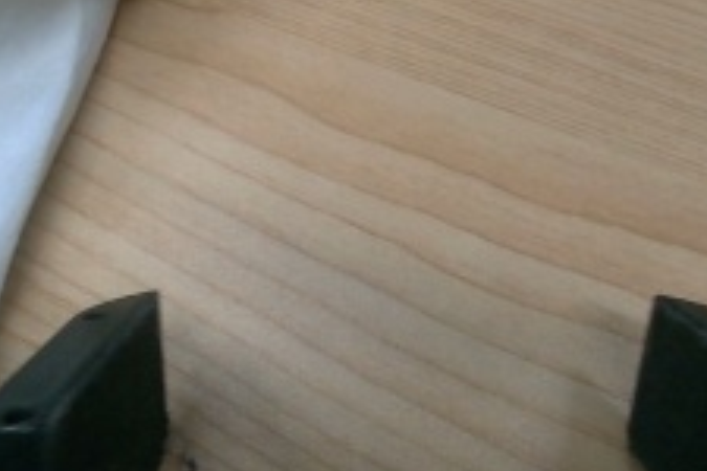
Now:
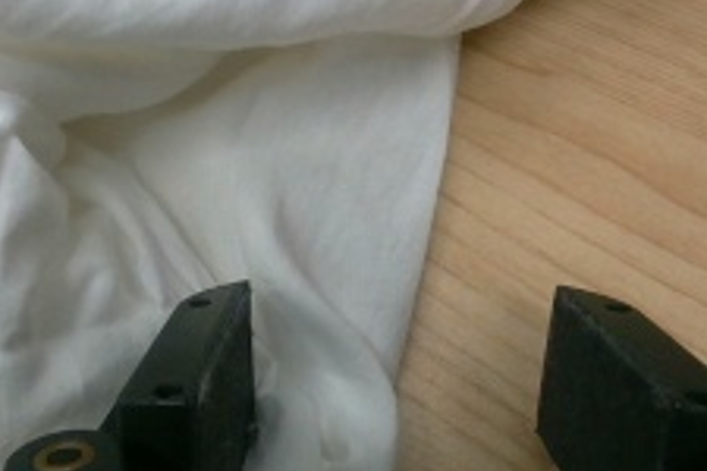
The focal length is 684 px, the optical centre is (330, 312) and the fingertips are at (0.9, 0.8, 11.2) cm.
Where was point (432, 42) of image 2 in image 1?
out of view
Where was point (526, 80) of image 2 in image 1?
[194, 19]
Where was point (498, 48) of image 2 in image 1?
out of view
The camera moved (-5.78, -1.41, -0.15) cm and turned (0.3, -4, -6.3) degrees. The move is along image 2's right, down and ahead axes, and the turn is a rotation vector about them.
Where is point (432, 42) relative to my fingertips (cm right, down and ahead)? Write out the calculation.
Match in image 1: out of view, so can't triangulate
Depth by eye ~ 14.9 cm
Right of the camera = (x - centre x) * depth / focal length = (432 - 330) * 14.9 / 684 = 2.2 cm
Down from the camera = (y - centre y) * depth / focal length = (42 - 312) * 14.9 / 684 = -5.9 cm
From the fingertips = (right, down, depth) - fingertips = (2.2, -5.9, 14.9) - (0.9, 0.8, 11.2) = (1.3, -6.7, 3.7) cm
If I closed now, would that point be between the fingertips? no
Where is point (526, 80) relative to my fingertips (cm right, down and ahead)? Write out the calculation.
Match in image 1: (194, 19)
Lens distortion: small
Corrected for the turn = (194, 19) rotated by (-0.3, 4, 6.3) degrees = (275, 16)
Shift in x = 275 - 526 = -251 px
Pixels from centre = 275 - 330 = -55 px
Depth = (focal length * move right - pixels from centre * move ahead) / shift = (684 * (-5.78) - (-55) * (-0.15)) / (-251) = (-3953.52 - 8.25) / (-251) = -3961.77 / (-251) = 15.8 cm
Right of the camera = (x - centre x) * depth / focal length = (526 - 330) * 15.8 / 684 = 4.5 cm
Down from the camera = (y - centre y) * depth / focal length = (80 - 312) * 15.8 / 684 = -5.4 cm
From the fingertips = (right, down, depth) - fingertips = (4.5, -5.4, 15.8) - (0.9, 0.8, 11.2) = (3.6, -6.2, 4.6) cm
If I closed now, would that point be between the fingertips? no
